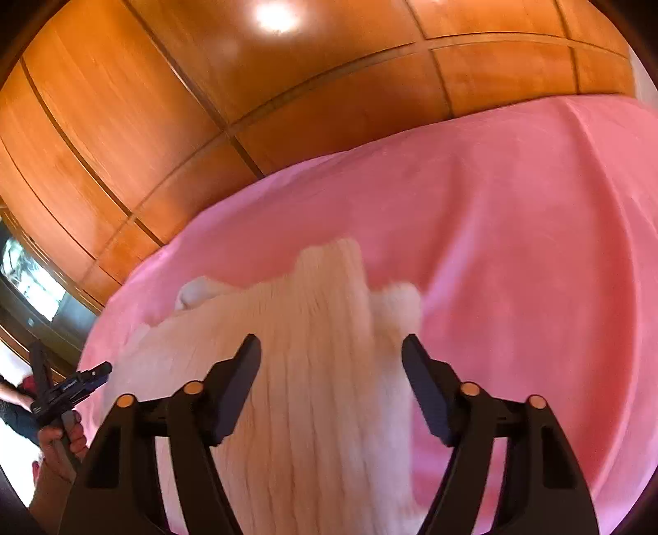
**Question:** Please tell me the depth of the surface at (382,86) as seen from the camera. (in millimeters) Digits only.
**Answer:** 294

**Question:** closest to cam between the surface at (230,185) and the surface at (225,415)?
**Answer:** surface at (225,415)

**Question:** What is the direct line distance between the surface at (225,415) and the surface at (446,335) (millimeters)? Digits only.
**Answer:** 138

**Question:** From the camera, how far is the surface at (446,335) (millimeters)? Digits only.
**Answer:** 153

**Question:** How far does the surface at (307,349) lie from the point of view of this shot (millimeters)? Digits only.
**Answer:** 168

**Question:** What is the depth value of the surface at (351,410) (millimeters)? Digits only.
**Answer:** 131

